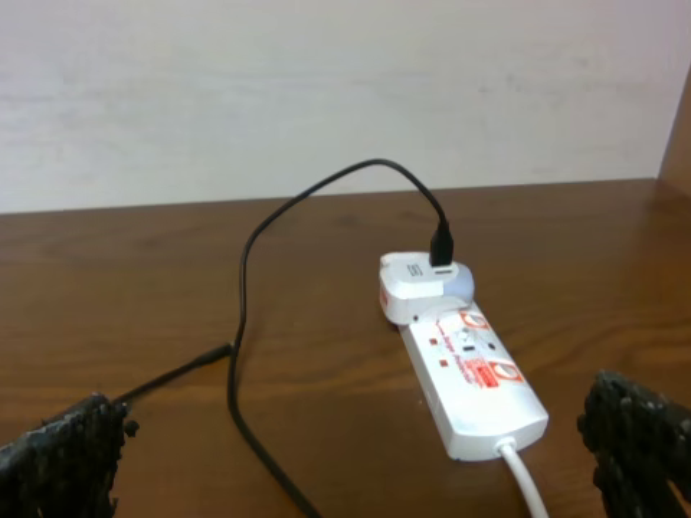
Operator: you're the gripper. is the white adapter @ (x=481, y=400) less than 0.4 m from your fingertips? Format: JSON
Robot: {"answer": true}
